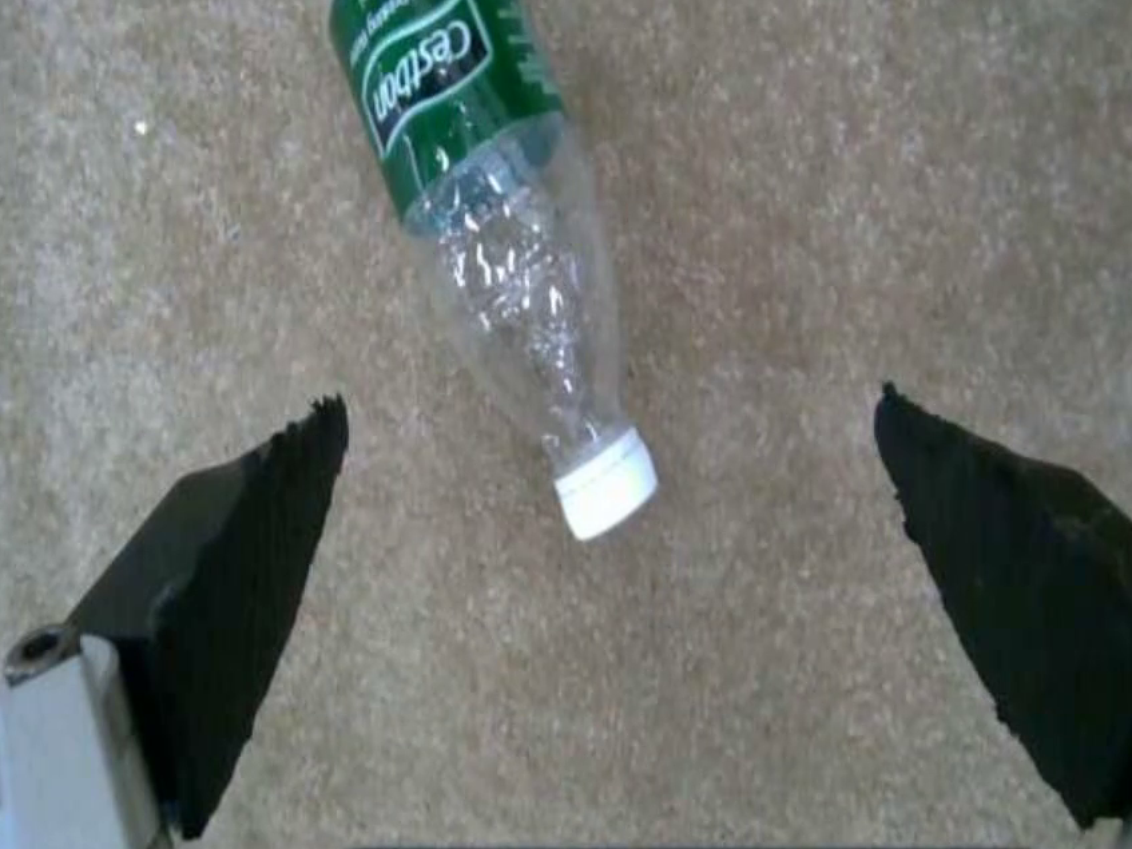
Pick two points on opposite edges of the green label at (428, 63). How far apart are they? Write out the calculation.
True size ≈ 5.8 cm
Opposite edges: (353, 94), (528, 24)
Apparent size = √((528 − 353)² + (94 − 24)²) = 188 px
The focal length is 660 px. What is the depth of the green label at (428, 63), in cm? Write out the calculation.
Distance = focal length × true size ÷ apparent size = 660 × 5.8 ÷ 188 = 20.4 cm
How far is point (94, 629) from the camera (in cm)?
7.1
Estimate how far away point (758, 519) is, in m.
0.246
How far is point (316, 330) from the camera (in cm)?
26.4
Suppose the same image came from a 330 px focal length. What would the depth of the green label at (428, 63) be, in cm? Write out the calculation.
Distance = focal length × true size ÷ apparent size = 330 × 5.8 ÷ 188 = 10.2 cm
